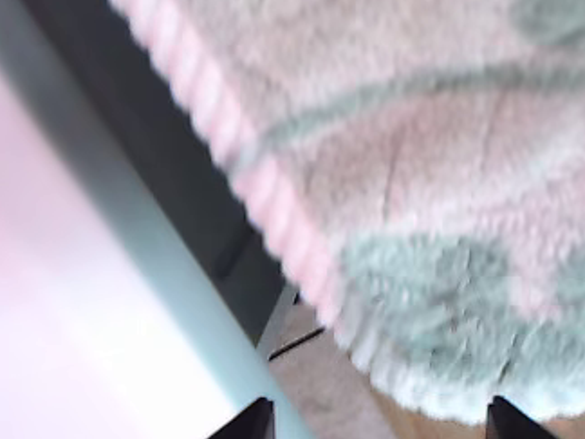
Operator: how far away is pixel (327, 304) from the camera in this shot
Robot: Around 158 mm
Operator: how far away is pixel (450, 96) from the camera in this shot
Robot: Around 136 mm
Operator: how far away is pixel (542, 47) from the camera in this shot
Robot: Around 128 mm
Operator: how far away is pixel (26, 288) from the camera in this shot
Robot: Around 176 mm
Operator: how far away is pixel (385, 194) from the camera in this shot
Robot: Around 146 mm
